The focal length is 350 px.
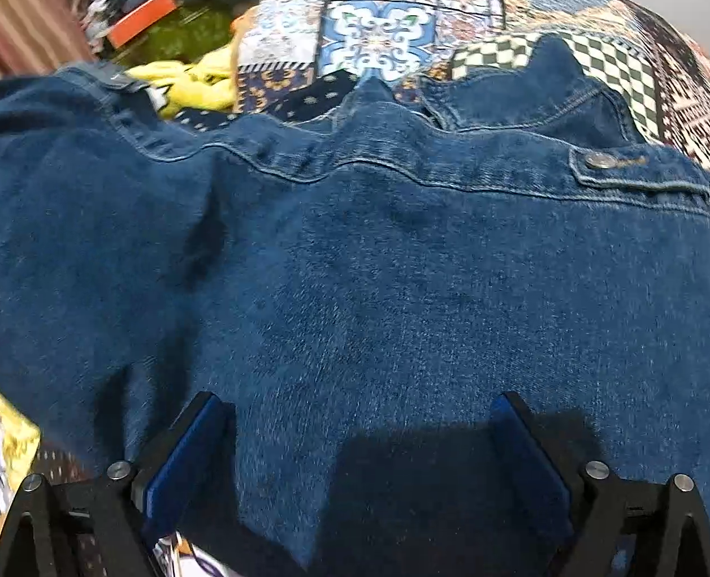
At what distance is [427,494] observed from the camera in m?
0.10

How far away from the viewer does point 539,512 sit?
0.07m

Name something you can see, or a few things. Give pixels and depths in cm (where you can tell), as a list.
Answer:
- blue denim jacket (394, 281)
- bed (381, 37): 33.1 cm

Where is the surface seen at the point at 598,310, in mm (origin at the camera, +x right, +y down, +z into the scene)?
(91, 7, 107)

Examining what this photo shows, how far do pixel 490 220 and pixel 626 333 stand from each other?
0.07m

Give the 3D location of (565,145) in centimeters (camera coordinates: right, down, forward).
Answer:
(9.9, -6.9, 13.4)

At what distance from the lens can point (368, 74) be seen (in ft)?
1.11

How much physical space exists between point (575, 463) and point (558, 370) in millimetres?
44

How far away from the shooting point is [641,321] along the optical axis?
0.326 feet

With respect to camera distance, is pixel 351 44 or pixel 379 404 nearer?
pixel 379 404

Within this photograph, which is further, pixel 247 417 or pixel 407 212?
pixel 407 212

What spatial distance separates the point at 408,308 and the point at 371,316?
0.01 m

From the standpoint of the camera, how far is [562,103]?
0.14 m

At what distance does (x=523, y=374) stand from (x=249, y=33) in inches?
18.43

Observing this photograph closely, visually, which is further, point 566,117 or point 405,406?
point 566,117

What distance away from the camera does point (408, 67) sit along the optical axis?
0.33 metres

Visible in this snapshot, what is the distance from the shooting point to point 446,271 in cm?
12.7

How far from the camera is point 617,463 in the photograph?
8.2 cm
